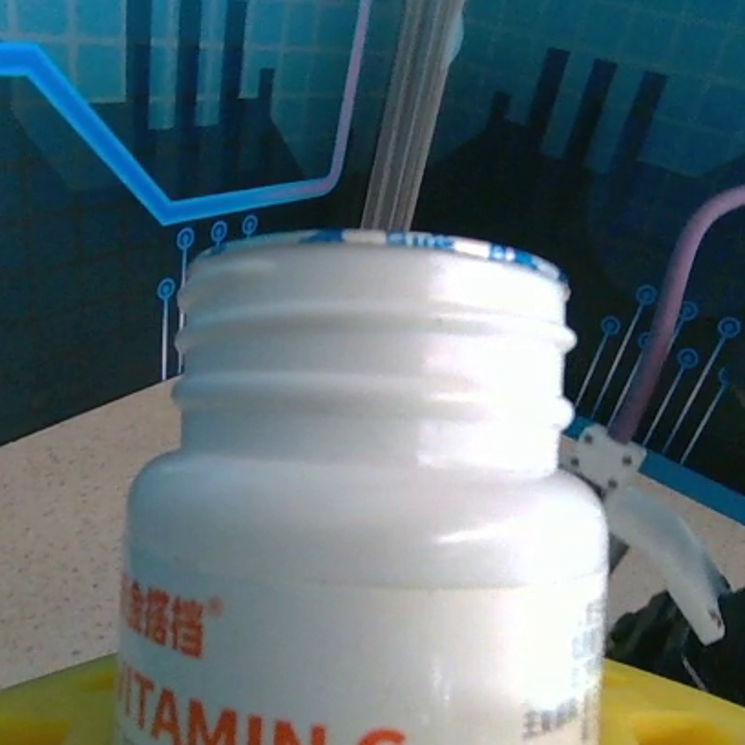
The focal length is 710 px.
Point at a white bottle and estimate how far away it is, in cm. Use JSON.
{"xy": [364, 579], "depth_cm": 5.2}
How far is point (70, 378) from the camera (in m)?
0.54
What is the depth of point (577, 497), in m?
0.06
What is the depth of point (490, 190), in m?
0.69
